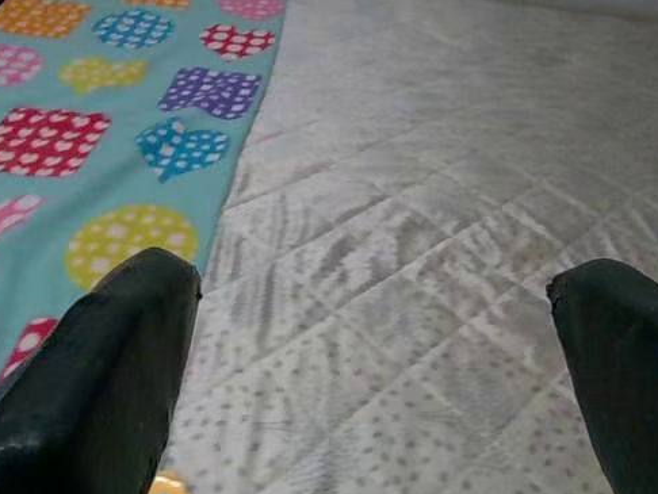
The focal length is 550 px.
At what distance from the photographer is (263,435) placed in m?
0.47

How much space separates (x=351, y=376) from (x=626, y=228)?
465 millimetres

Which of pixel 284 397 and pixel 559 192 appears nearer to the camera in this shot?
pixel 284 397

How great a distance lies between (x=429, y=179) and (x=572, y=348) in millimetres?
690

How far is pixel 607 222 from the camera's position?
0.74 m

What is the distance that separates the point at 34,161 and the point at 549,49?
100.7cm

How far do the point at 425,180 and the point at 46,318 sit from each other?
50.0 cm

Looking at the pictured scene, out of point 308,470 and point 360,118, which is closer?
point 308,470

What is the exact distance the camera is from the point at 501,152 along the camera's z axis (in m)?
0.84

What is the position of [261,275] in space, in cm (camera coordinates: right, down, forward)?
(-7.4, 3.2, 60.7)

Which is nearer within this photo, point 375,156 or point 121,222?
point 121,222

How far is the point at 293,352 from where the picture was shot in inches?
21.25

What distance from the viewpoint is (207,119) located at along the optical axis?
2.638 ft

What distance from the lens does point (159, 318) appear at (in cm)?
8.1

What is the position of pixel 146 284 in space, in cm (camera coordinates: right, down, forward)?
(-2.7, 0.6, 8.2)

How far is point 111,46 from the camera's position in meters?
0.92

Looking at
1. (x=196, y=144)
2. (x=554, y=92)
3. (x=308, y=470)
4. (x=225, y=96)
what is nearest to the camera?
(x=308, y=470)

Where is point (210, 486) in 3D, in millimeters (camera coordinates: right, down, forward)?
(-96, 194, 439)

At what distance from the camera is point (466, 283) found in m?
0.63

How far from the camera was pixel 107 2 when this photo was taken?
1.03 meters

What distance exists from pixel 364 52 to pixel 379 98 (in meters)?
0.17

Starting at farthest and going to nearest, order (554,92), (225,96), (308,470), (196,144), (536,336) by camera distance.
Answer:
(554,92), (225,96), (196,144), (536,336), (308,470)

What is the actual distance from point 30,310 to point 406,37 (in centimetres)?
88.3
